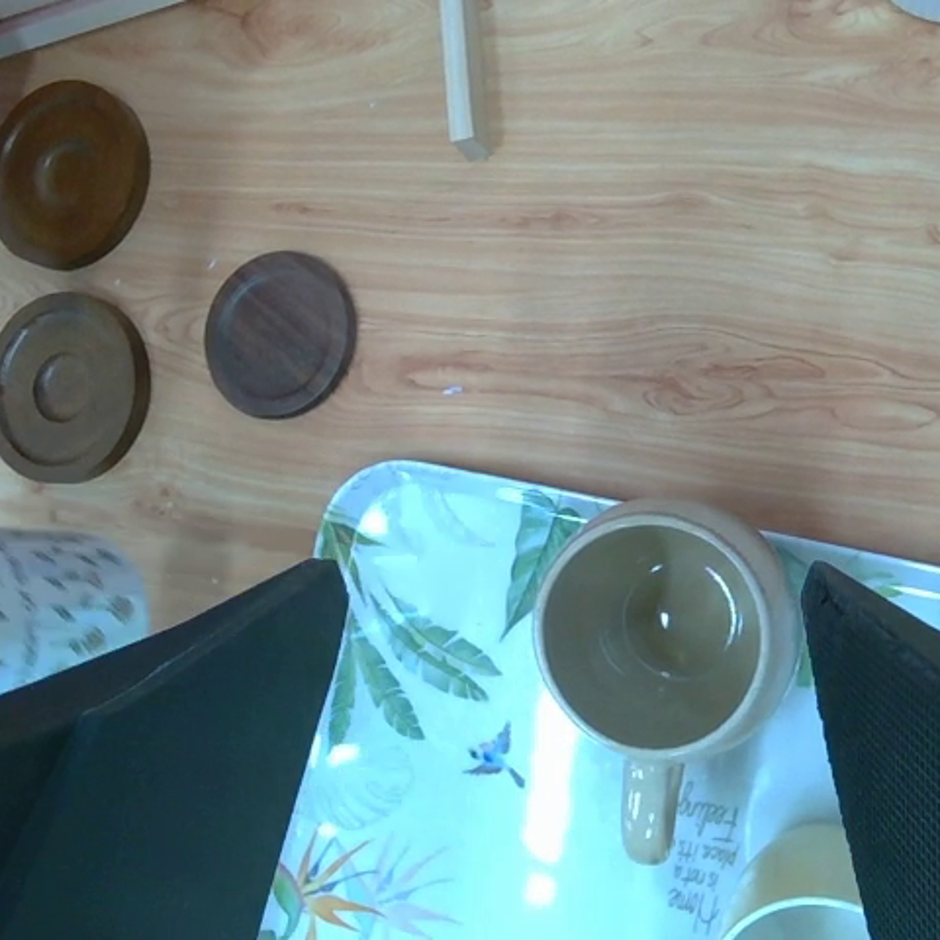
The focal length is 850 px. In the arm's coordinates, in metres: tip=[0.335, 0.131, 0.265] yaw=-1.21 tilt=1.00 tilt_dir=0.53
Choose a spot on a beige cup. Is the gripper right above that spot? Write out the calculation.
Beige cup: pixel (664, 606)
Where the gripper would land: (711, 569)
Gap right in the image: about -0.022 m
Gap up in the image: about -0.016 m
Image right, in the arm's axes = (cos(yaw), sin(yaw)) = (cos(-1.21), sin(-1.21)) = (0.353, -0.936)
Image up, in the arm's axes = (-sin(yaw), cos(yaw)) = (0.936, 0.353)
Move = gap right * image right + gap up * image up = -0.022 * (0.353, -0.936) + (-0.016) * (0.936, 0.353) = (-0.023, 0.015) m
Goal = tip + move = (0.335, 0.131) + (-0.023, 0.015) = (0.312, 0.146) m
Length of the move = sqrt((-0.023)^2 + 0.015^2) = 0.027 m
Lined up (within 0.02 m)? 0.027 >= 0.02, so no
